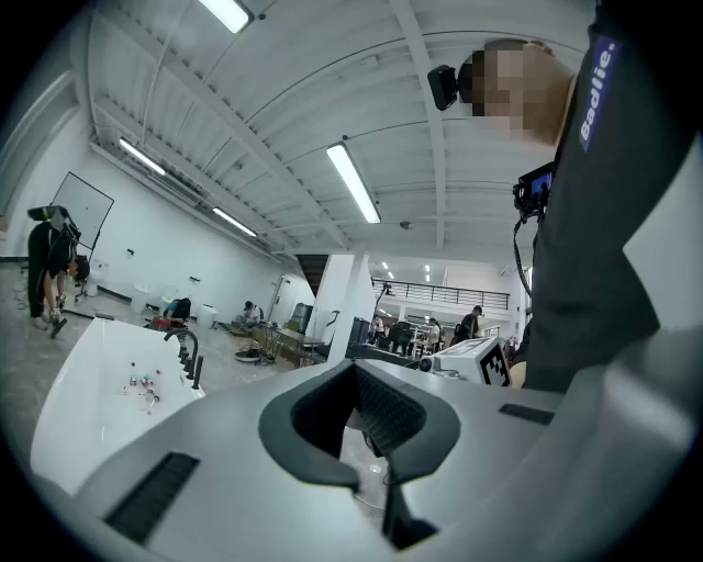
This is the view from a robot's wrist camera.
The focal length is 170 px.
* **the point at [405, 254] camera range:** 3129 mm
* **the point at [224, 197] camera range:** 2715 mm
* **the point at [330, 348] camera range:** 3418 mm
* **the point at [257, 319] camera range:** 4485 mm
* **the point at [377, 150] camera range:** 1546 mm
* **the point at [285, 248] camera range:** 4662 mm
